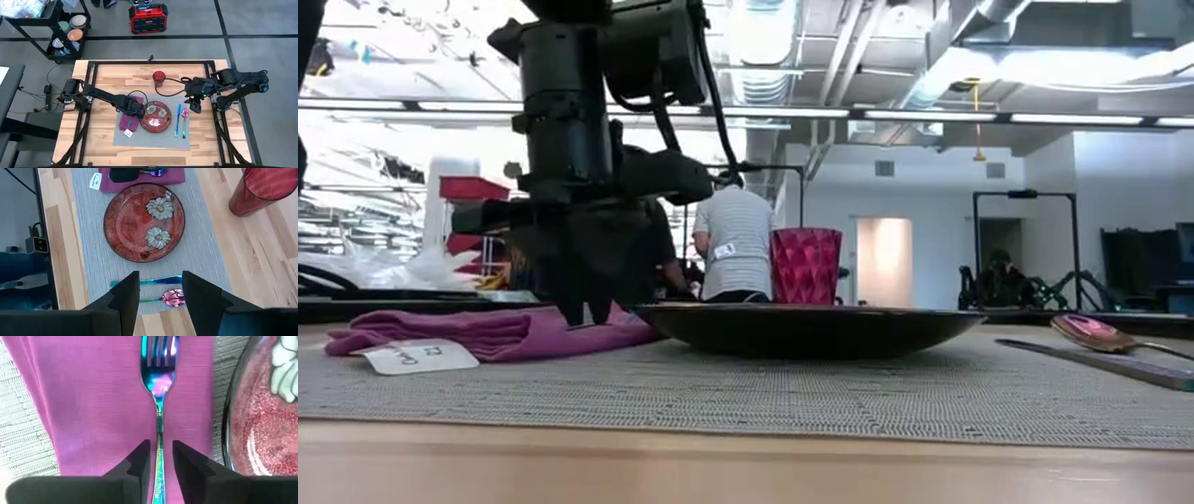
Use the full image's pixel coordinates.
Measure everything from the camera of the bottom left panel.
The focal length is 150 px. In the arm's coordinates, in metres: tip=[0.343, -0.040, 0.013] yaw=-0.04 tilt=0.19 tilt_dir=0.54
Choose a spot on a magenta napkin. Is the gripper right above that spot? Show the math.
Magenta napkin: pixel (97, 406)
Spot straight below the gripper: (163, 445)
Gap right in the picture ≈ -0.046 m
Gap up in the picture ≈ 0.030 m
Picture right, in the arm's axes = (cos(yaw), sin(yaw)) = (cos(-0.04), sin(-0.04)) = (0.999, -0.040)
Picture up, in the arm's axes = (-sin(yaw), cos(yaw)) = (0.040, 0.999)
Move = gap right * picture right + gap up * picture up = -0.046 * (0.999, -0.040) + 0.030 * (0.040, 0.999) = (-0.045, 0.032) m
Target = tip + move = (0.343, -0.040) + (-0.045, 0.032) = (0.298, -0.008) m
Length of the move = sqrt((-0.045)^2 + 0.032^2) = 0.055 m
Lined up (within 0.02 m)? 0.055 >= 0.02, so no
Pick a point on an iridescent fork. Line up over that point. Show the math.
Iridescent fork: pixel (159, 380)
Spot straight below the gripper: (163, 445)
Gap right in the picture ≈ -0.003 m
Gap up in the picture ≈ 0.047 m
Picture right, in the arm's axes = (cos(yaw), sin(yaw)) = (cos(-0.04), sin(-0.04)) = (0.999, -0.040)
Picture up, in the arm's axes = (-sin(yaw), cos(yaw)) = (0.040, 0.999)
Move = gap right * picture right + gap up * picture up = -0.003 * (0.999, -0.040) + 0.047 * (0.040, 0.999) = (-0.001, 0.047) m
Target = tip + move = (0.343, -0.040) + (-0.001, 0.047) = (0.342, 0.007) m
Length of the move = sqrt((-0.001)^2 + 0.047^2) = 0.047 m
Lined up before moving (within 0.02 m)? 0.047 >= 0.02, so no
